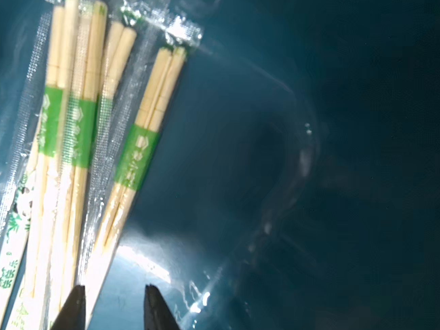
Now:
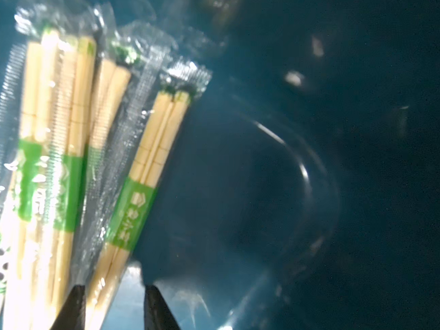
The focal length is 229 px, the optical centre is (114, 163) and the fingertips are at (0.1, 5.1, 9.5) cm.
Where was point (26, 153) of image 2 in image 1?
[50, 98]
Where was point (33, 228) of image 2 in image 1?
[54, 164]
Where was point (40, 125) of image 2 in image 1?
[62, 74]
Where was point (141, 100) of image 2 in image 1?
[144, 56]
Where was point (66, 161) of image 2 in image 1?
[82, 105]
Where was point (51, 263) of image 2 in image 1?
[68, 198]
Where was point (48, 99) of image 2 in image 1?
[69, 52]
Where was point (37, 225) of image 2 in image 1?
[57, 161]
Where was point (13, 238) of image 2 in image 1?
[37, 174]
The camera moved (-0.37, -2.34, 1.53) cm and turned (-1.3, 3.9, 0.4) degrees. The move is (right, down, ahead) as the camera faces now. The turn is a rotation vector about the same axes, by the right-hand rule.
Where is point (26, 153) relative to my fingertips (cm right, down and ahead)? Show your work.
In image 1: (50, 98)
Lens distortion: small, but non-square pixels can throw off triangulation
Depth: about 8.1 cm
Right of the camera = (x - centre x) * depth / focal length = (26 - 114) * 8.1 / 229 = -3.1 cm
Down from the camera = (y - centre y) * depth / focal length = (153 - 163) * 8.1 / 229 = -0.4 cm
From the fingertips = (right, down, depth) - fingertips = (-3.1, -0.4, 8.1) - (0.1, 5.1, 9.5) = (-3.2, -5.5, -1.4) cm
Between the fingers? no
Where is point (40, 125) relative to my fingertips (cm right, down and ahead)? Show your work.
In image 1: (62, 74)
Lens distortion: small, but non-square pixels can throw off triangulation
Depth: about 7.8 cm
Right of the camera = (x - centre x) * depth / focal length = (40 - 114) * 7.8 / 229 = -2.5 cm
Down from the camera = (y - centre y) * depth / focal length = (125 - 163) * 7.8 / 229 = -1.3 cm
From the fingertips = (right, down, depth) - fingertips = (-2.5, -1.3, 7.8) - (0.1, 5.1, 9.5) = (-2.6, -6.4, -1.7) cm
Between the fingers? no
